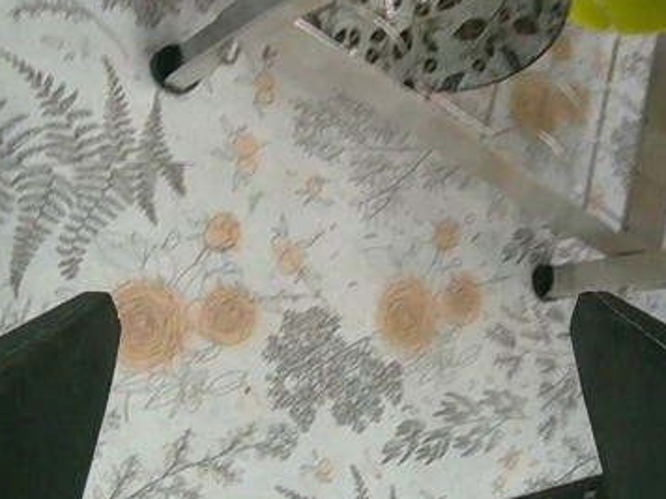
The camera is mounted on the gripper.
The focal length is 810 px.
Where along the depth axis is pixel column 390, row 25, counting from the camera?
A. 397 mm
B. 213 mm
A. 397 mm
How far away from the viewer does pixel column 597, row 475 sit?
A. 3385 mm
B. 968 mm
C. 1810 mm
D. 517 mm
D. 517 mm
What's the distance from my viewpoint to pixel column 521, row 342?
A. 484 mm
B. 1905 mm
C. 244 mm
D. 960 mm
A. 484 mm
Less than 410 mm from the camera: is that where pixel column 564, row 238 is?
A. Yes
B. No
B. No
